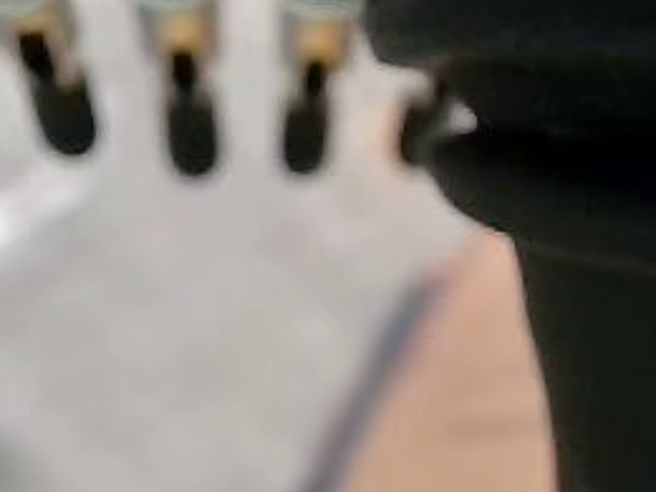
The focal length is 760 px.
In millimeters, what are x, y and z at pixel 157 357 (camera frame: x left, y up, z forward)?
(168, -110, 725)

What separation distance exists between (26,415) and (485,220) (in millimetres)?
614

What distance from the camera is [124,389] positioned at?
0.686 m

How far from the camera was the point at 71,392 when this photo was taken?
0.643 meters

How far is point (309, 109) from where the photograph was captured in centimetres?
16.5

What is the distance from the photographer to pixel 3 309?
2.022 feet

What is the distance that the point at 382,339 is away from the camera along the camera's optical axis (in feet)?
2.939

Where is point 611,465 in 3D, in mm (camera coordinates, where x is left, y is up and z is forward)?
(-27, -21, 75)

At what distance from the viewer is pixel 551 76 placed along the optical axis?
0.217 feet

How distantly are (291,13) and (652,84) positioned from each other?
8.3 cm

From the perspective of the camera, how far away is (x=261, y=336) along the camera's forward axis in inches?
33.17

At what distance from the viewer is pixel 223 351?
0.793 meters

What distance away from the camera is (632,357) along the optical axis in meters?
0.070

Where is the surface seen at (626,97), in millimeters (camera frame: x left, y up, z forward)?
(-22, 11, 64)
